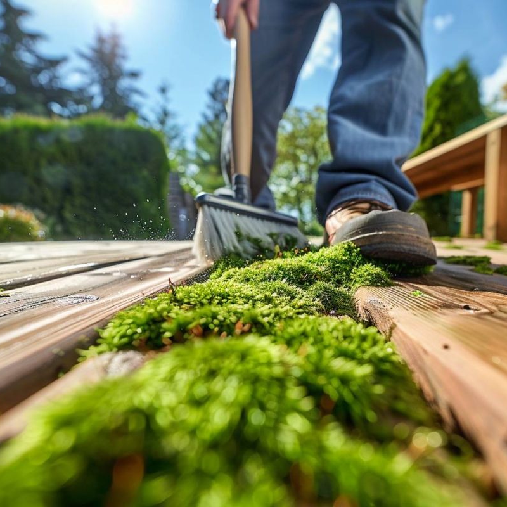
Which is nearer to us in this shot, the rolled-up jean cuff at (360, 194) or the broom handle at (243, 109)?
That would be the rolled-up jean cuff.

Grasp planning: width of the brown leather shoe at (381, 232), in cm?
That'd be about 9.1 cm.

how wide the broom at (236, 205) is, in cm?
Roughly 24.4 cm.

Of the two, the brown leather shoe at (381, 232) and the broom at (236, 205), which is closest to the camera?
Looks like the brown leather shoe.

